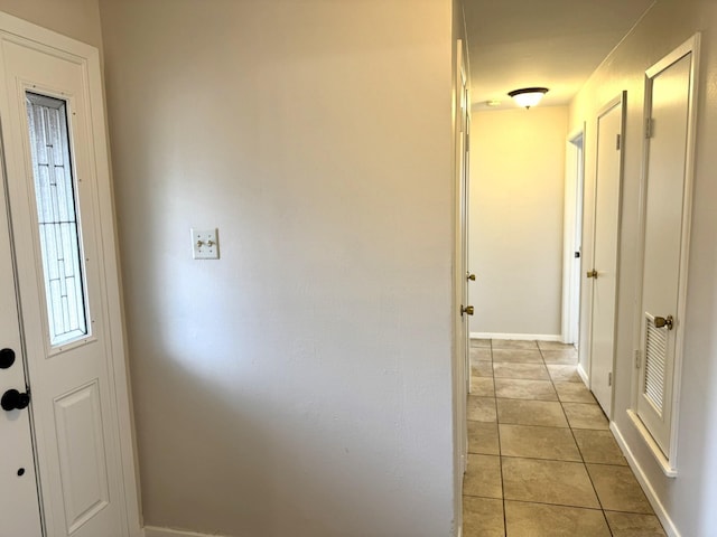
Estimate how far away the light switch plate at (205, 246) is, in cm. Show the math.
Endpoints: (205, 229), (205, 259)
Real size ≈ 11.8 cm
Size in the image = 259 - 229 = 30 px
Focal length ≈ 490 px
Depth = focal length * real size / size in the image = 490 * 11.8 / 30 = 192.7 cm
